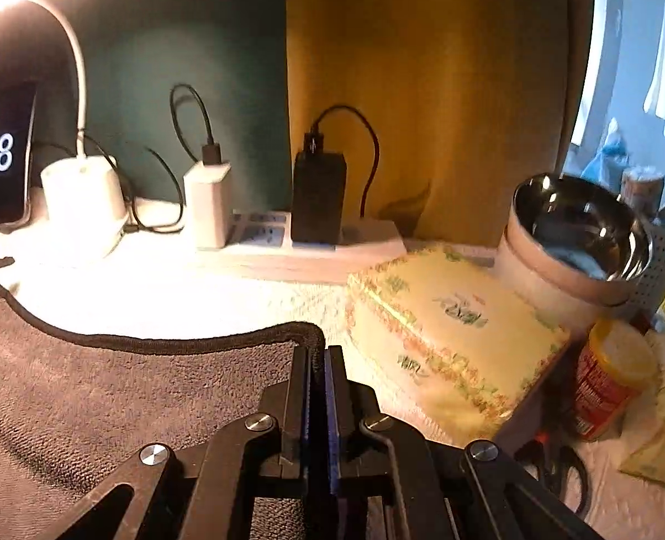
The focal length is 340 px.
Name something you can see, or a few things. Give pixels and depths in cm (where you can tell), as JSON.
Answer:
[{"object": "steel bowl", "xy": [574, 236], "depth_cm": 20.8}, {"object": "red-labelled jar", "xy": [607, 380]}, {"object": "towel", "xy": [99, 402], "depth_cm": 13.4}, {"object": "basket", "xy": [663, 264]}, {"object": "yellow tissue pack", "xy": [453, 335], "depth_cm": 16.6}]

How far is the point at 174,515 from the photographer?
0.165 ft

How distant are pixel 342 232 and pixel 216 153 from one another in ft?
0.406

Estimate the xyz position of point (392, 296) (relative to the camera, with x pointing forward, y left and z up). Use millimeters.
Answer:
(189, -34, -15)

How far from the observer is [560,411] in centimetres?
17.0

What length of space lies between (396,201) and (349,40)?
0.152 m

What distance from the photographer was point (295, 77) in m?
0.267

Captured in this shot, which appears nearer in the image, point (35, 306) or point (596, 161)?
point (35, 306)

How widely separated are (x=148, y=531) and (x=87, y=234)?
1.039 feet

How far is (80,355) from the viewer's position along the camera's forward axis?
0.155 metres

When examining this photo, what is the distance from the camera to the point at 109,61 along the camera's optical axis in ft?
0.751

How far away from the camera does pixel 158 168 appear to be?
30.5 cm

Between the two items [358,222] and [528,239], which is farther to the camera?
[358,222]

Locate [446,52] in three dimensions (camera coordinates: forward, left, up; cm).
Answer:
(20.9, -8.8, 16.4)

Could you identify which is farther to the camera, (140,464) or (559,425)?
(559,425)

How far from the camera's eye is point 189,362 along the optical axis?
161 millimetres

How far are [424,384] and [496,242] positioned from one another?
0.197 m

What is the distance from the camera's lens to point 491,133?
0.791 ft
